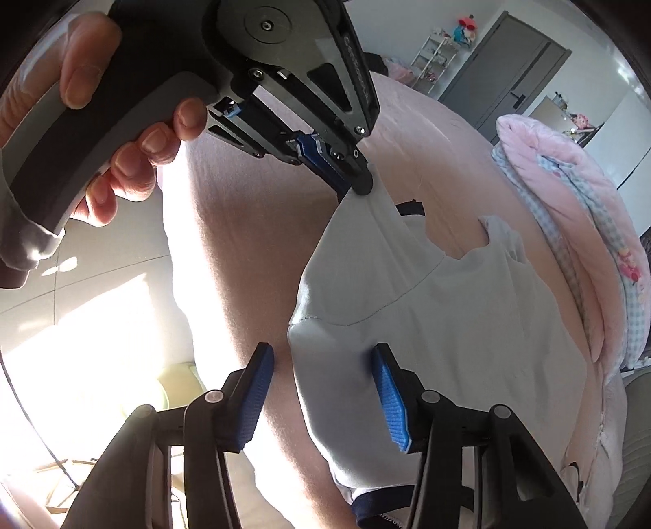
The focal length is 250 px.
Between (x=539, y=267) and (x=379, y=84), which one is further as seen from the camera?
(x=379, y=84)

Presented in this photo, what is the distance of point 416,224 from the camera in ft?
0.628

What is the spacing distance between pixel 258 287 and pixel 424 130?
550mm

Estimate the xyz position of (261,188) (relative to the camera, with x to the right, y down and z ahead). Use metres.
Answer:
(-0.048, -0.070, 0.173)

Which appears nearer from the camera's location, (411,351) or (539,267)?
(411,351)

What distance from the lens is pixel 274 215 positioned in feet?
0.541

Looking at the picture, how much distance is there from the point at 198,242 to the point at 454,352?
0.178 m

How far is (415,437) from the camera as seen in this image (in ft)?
0.204

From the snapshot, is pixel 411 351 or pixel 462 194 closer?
pixel 411 351

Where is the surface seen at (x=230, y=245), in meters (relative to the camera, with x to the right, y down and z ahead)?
(-0.057, -0.022, 0.143)

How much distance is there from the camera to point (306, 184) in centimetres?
19.3

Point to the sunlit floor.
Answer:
(81, 326)

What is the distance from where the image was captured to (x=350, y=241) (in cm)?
14.8

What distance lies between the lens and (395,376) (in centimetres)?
9.0

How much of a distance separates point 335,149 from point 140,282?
606mm

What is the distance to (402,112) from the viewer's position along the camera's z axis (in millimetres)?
476

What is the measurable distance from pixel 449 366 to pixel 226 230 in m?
0.166

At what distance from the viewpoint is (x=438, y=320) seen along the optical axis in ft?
0.499
